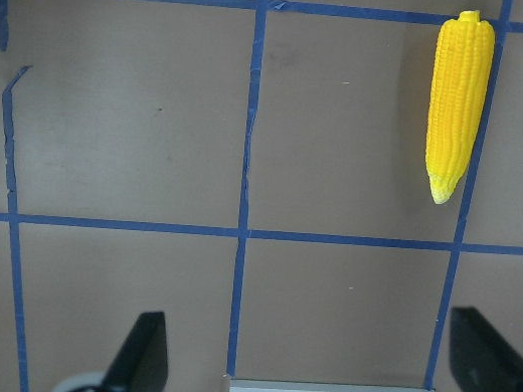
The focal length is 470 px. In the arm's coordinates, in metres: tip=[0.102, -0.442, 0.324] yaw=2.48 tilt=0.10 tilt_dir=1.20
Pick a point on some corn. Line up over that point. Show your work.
Corn: pixel (466, 39)
Spot straight below the gripper: (275, 147)
Error right in the picture ≈ 0.169 m
Error up in the picture ≈ 0.101 m
Picture right, in the arm's axes = (cos(yaw), sin(yaw)) = (cos(2.48), sin(2.48)) = (-0.789, 0.614)
Picture up, in the arm's axes = (-sin(yaw), cos(yaw)) = (-0.614, -0.789)
Move = error right × picture right + error up × picture up = 0.169 × (-0.789, 0.614) + 0.101 × (-0.614, -0.789) = (-0.195, 0.024) m
Goal = tip + move = (0.102, -0.442) + (-0.195, 0.024) = (-0.093, -0.418) m
Length of the move = √((-0.195)² + 0.024²) = 0.196 m
Lined up already (within 0.02 m)? 0.196 ≥ 0.02, so no
